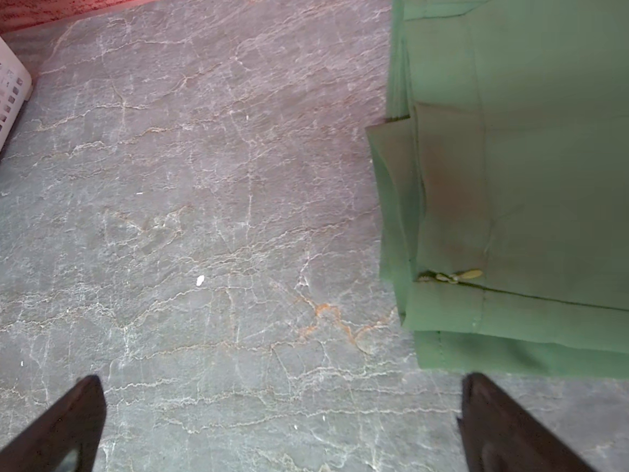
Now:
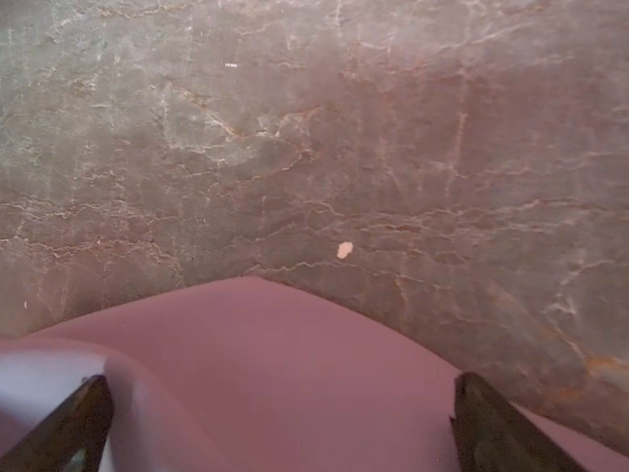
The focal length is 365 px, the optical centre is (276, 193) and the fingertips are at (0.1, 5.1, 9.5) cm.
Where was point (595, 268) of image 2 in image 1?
[314, 259]
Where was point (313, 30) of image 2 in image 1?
[179, 167]
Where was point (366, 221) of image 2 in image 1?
[210, 262]
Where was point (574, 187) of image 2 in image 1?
[301, 221]
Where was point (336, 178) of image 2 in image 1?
[194, 242]
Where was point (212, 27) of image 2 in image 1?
[129, 175]
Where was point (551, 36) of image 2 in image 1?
[285, 150]
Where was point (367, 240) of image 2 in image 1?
[211, 272]
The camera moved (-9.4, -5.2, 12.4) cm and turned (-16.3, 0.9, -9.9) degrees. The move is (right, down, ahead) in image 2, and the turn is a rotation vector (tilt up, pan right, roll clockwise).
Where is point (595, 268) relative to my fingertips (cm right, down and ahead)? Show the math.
Match in image 1: (314, 259)
Lens distortion: small
Corrected for the turn = (314, 259) rotated by (16.3, -0.9, 9.9) degrees = (305, 160)
Shift in x = 305 - 595 = -290 px
Pixels from centre = 305 - 276 = 29 px
Depth = (focal length · move right - pixels from centre · move ahead) / shift = (365 · (-9.4) - 29 · 12.4) / (-290) = (-3431 - 359.6) / (-290) = -3790.6 / (-290) = 13.1 cm
Right of the camera ≈ 11.5 cm
Down from the camera ≈ 2.5 cm
From the fingertips = (right, down, depth) - fingertips = (11.5, 2.5, 13.1) - (0.1, 5.1, 9.5) = (11.4, -2.6, 3.6) cm
Between the fingers? no
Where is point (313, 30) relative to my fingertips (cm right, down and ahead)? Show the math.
Match in image 1: (179, 167)
Lens distortion: small
Corrected for the turn = (179, 167) rotated by (16.3, -0.9, 9.9) degrees = (182, 39)
Shift in x = 182 - 313 = -131 px
Pixels from centre = 182 - 276 = -94 px
Depth = (focal length · move right - pixels from centre · move ahead) / shift = (365 · (-9.4) - (-94) · 12.4) / (-131) = (-3431 - (-1165.6)) / (-131) = -2265.4 / (-131) = 17.3 cm
Right of the camera ≈ 1.7 cm
Down from the camera ≈ -7.2 cm
From the fingertips = (right, down, depth) - fingertips = (1.7, -7.2, 17.3) - (0.1, 5.1, 9.5) = (1.6, -12.3, 7.8) cm
Between the fingers? no
